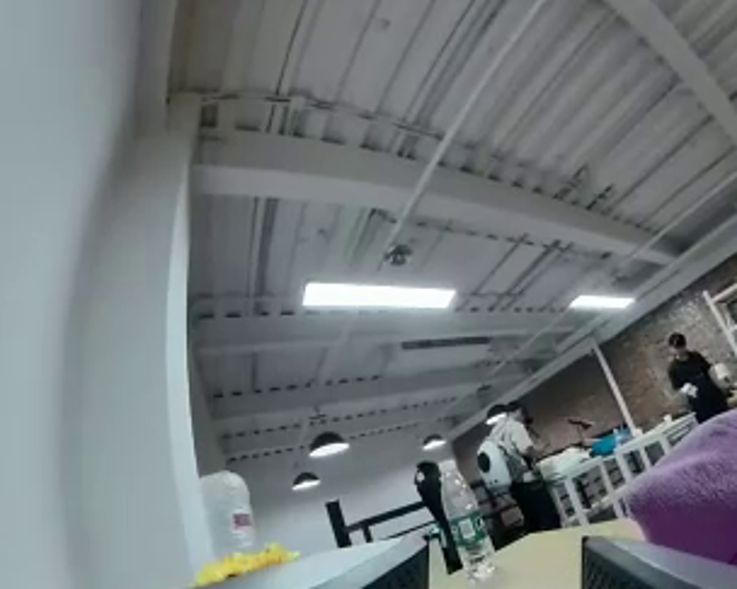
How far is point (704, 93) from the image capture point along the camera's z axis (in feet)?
6.474

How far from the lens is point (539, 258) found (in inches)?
149.53

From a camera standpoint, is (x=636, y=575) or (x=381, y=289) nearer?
(x=636, y=575)

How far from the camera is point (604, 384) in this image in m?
4.248

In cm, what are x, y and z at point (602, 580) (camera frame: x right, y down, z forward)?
(5.8, 7.6, 6.4)

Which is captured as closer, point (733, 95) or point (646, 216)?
point (733, 95)

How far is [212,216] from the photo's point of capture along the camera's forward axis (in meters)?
2.773

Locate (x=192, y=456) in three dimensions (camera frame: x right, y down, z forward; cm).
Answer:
(-68.1, 55.9, 130.3)

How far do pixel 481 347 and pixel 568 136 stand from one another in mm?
3122

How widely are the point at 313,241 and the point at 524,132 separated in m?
1.850

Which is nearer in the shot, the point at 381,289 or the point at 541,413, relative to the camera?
the point at 381,289

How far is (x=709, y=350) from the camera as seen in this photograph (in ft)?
10.835

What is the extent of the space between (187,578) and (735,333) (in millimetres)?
5547

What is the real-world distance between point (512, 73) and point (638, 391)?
4.297m

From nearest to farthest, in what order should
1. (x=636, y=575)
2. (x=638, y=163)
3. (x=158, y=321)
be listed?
(x=636, y=575)
(x=158, y=321)
(x=638, y=163)

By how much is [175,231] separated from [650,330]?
5352mm

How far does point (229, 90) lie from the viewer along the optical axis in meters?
2.049

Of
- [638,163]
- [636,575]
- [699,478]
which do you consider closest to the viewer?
[636,575]

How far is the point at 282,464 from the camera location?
4.832 metres

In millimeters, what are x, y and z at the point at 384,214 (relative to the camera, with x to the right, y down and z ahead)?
(112, -641, 3035)

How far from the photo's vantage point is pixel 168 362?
111.8 cm

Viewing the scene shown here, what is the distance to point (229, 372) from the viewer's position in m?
4.448

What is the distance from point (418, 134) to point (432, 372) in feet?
11.790
